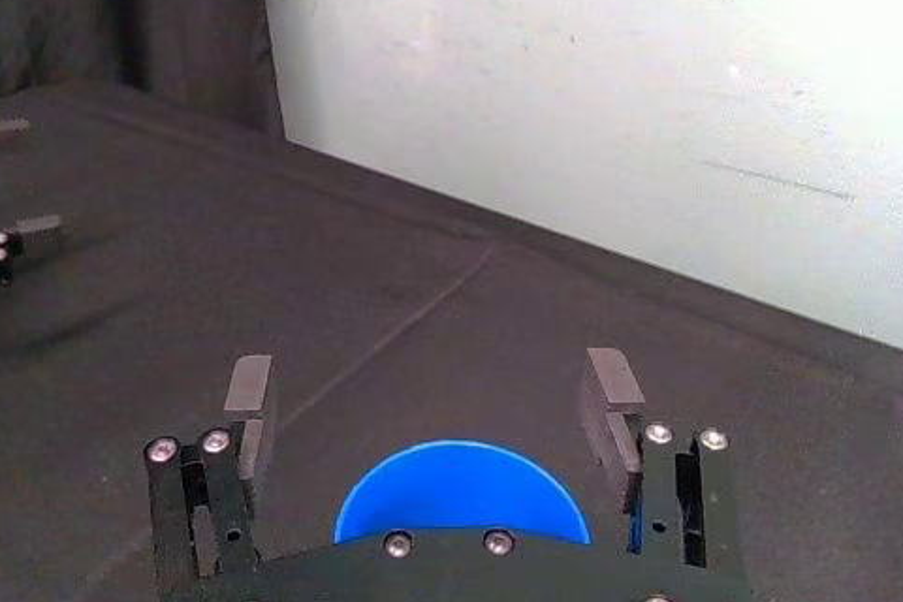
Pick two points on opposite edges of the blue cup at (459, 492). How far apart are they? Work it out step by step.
Real span: about 5.9 cm
Endpoints: (348, 492), (569, 492)
Span in the image = 569 - 348 = 221 px
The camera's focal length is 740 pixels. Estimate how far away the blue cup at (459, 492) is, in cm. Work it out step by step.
Depth = focal length * real span / span in the image = 740 * 5.9 / 221 = 19.8 cm
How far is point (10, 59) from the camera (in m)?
0.78
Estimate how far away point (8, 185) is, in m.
0.60
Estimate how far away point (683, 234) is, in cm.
71.4
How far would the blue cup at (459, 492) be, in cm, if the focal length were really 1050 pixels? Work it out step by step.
Depth = focal length * real span / span in the image = 1050 * 5.9 / 221 = 28.0 cm
